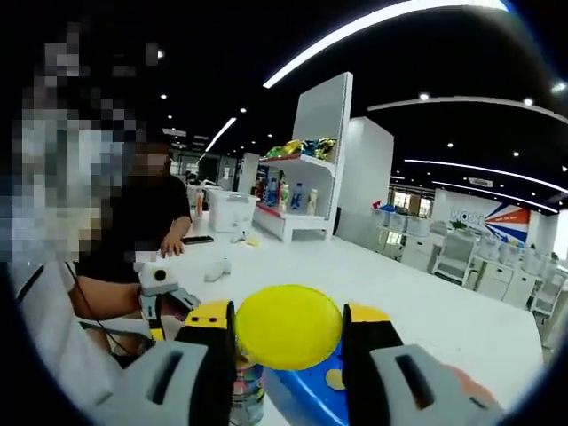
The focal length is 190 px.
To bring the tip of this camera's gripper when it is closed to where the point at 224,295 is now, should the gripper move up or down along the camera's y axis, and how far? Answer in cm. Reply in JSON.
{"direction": "down", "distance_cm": 18.4}

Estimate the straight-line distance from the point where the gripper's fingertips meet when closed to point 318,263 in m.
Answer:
0.77

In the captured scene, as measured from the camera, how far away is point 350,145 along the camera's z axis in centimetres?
290.5

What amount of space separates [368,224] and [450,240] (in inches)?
43.82

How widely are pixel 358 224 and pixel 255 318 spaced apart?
7.631 ft

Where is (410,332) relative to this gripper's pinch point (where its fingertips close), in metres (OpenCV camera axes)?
(0.319, 0.280, 0.245)

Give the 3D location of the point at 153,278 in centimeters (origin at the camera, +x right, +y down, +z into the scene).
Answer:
(-24.4, 11.2, 24.4)

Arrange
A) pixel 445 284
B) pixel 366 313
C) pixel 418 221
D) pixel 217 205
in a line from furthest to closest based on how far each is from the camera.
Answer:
pixel 418 221 → pixel 217 205 → pixel 445 284 → pixel 366 313

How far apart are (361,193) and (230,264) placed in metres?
2.66

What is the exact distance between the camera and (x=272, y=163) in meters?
1.47

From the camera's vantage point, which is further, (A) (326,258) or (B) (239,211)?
(B) (239,211)

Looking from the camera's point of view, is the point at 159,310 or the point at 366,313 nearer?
the point at 366,313

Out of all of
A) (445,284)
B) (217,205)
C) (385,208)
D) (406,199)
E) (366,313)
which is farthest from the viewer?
(406,199)

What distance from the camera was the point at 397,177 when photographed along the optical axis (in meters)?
5.58

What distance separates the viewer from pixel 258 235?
115.8cm

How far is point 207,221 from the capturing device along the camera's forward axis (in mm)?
1282

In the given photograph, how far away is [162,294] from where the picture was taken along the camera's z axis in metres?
0.26

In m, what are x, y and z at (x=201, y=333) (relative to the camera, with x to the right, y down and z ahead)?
(-0.040, 0.053, 0.063)

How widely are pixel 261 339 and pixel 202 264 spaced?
669 mm

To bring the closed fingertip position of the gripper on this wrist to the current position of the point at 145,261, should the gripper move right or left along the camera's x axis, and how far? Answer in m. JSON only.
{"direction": "left", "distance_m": 0.267}

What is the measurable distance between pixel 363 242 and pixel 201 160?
5.31 meters

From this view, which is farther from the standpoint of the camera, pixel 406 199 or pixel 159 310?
pixel 406 199

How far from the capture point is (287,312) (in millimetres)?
95

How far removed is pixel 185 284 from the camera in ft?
1.57

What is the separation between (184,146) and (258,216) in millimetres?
5305

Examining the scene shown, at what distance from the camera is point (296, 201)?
1464 millimetres

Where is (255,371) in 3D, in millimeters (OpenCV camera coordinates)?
(-70, 288, 246)
